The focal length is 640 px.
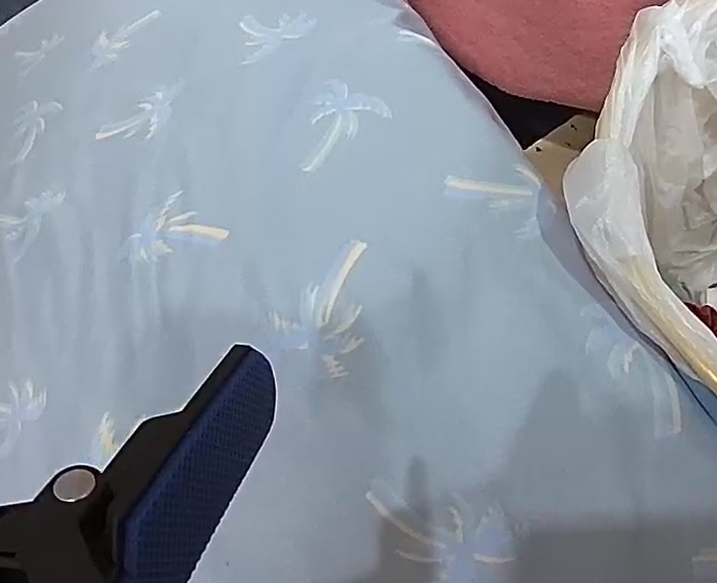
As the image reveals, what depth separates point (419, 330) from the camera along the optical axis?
0.223 metres

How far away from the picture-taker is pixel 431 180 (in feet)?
0.823

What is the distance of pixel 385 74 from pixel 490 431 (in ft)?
0.569

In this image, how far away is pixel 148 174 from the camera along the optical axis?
30.4 centimetres

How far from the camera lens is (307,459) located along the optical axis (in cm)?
21.6

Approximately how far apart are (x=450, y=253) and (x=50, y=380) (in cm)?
18.7

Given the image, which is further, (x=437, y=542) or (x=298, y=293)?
(x=298, y=293)

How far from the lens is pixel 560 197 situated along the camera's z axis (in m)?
0.236

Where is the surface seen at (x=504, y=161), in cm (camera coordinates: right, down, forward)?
(5.8, -5.1, 24.6)

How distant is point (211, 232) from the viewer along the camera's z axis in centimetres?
27.3

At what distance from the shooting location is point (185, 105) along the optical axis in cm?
31.9

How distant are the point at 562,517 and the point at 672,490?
3.4 cm

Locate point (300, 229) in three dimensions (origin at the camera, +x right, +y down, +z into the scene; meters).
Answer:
(-0.024, -0.024, 0.260)

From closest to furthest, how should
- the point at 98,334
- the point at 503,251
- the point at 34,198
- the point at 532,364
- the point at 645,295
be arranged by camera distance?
the point at 645,295 < the point at 532,364 < the point at 503,251 < the point at 98,334 < the point at 34,198

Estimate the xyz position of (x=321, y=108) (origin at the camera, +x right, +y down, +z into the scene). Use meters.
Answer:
(-0.019, -0.083, 0.288)

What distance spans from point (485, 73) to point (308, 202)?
0.959ft

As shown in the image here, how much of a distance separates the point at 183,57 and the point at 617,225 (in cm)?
26.2

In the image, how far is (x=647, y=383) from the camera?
18.7 cm

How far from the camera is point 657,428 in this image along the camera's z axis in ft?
0.593

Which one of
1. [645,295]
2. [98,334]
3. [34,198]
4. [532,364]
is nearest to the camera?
[645,295]

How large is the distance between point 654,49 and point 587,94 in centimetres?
21.9

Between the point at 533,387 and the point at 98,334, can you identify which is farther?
the point at 98,334
